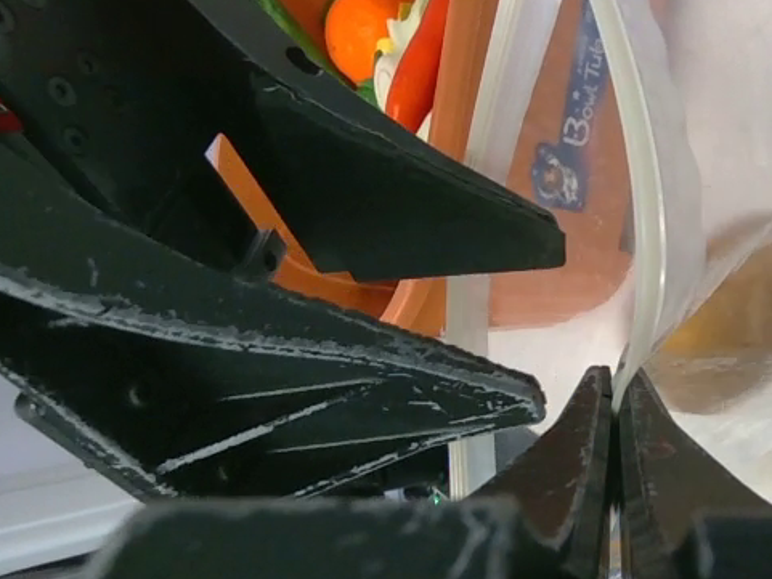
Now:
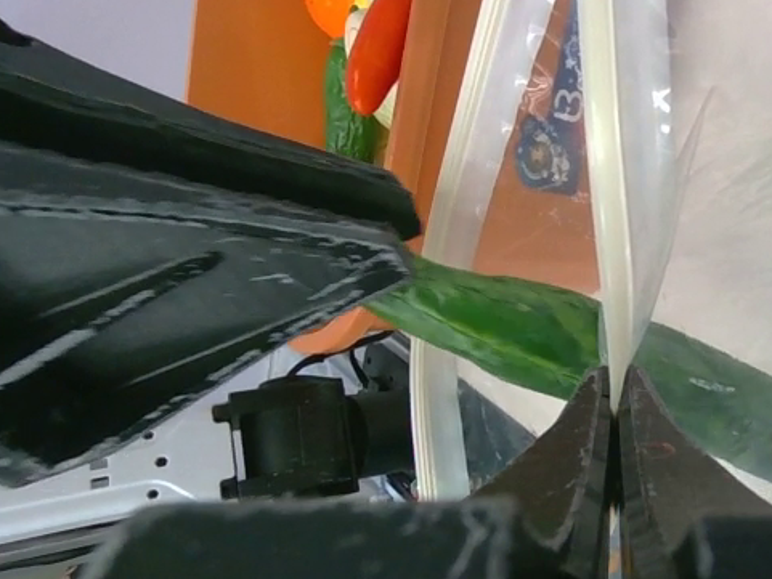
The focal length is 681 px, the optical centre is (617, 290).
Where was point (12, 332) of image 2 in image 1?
moved
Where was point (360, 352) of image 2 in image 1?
hidden
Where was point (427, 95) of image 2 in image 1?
[457, 118]
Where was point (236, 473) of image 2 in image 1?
hidden
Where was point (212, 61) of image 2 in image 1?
hidden
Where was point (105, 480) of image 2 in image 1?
hidden
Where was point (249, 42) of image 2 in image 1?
hidden
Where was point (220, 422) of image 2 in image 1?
hidden
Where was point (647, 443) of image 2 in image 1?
on the gripper
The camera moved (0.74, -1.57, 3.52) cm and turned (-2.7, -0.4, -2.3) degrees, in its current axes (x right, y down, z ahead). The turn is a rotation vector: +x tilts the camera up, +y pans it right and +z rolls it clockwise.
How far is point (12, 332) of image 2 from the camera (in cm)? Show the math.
Match in image 1: it moved, so can't triangulate
Depth by eye ≈ 12.0 cm
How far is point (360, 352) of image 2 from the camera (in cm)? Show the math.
Match in image 1: hidden, so can't triangulate
Depth by eye ≈ 61.4 cm
